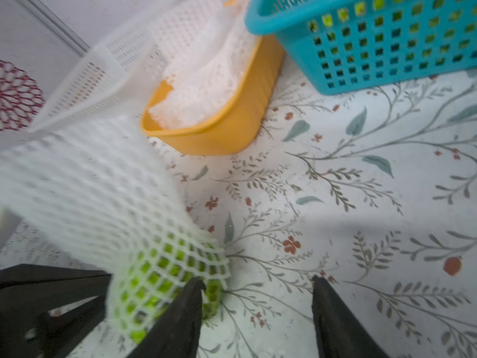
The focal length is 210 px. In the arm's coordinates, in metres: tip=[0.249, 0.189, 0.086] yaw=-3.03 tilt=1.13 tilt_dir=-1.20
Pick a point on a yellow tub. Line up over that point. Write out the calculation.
Yellow tub: at (229, 130)
Going straight down, the gripper lands at: (310, 304)
Gap right in the picture ≈ -0.053 m
Gap up in the picture ≈ 0.145 m
Picture right, in the arm's axes = (cos(yaw), sin(yaw)) = (cos(-3.03), sin(-3.03)) = (-0.994, -0.111)
Picture up, in the arm's axes = (-sin(yaw), cos(yaw)) = (0.111, -0.994)
Move = gap right · picture right + gap up · picture up = -0.053 · (-0.994, -0.111) + 0.145 · (0.111, -0.994) = (0.069, -0.138) m
Target = tip + move = (0.249, 0.189) + (0.069, -0.138) = (0.318, 0.051) m
Distance to move = √(0.069² + (-0.138)²) = 0.154 m
Already lined up (within 0.02 m)? 0.154 ≥ 0.02, so no
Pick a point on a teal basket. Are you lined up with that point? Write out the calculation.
Teal basket: at (415, 52)
Going straight down, the gripper lands at: (310, 304)
Gap right in the picture ≈ 0.118 m
Gap up in the picture ≈ 0.156 m
Picture right, in the arm's axes = (cos(yaw), sin(yaw)) = (cos(-3.03), sin(-3.03)) = (-0.994, -0.111)
Picture up, in the arm's axes = (-sin(yaw), cos(yaw)) = (0.111, -0.994)
Move = gap right · picture right + gap up · picture up = 0.118 · (-0.994, -0.111) + 0.156 · (0.111, -0.994) = (-0.100, -0.168) m
Target = tip + move = (0.249, 0.189) + (-0.100, -0.168) = (0.149, 0.021) m
Distance to move = √((-0.100)² + (-0.168)²) = 0.196 m
Lined up (within 0.02 m)? 0.196 ≥ 0.02, so no
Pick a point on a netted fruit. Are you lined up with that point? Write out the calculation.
Netted fruit: at (154, 280)
Going straight down, the gripper lands at: (310, 304)
Gap right in the picture ≈ -0.069 m
Gap up in the picture ≈ 0.008 m
Picture right, in the arm's axes = (cos(yaw), sin(yaw)) = (cos(-3.03), sin(-3.03)) = (-0.994, -0.111)
Picture up, in the arm's axes = (-sin(yaw), cos(yaw)) = (0.111, -0.994)
Move = gap right · picture right + gap up · picture up = -0.069 · (-0.994, -0.111) + 0.008 · (0.111, -0.994) = (0.069, 0.000) m
Target = tip + move = (0.249, 0.189) + (0.069, 0.000) = (0.318, 0.189) m
Distance to move = √(0.069² + 0.000²) = 0.069 m
Lined up (within 0.02 m)? 0.069 ≥ 0.02, so no
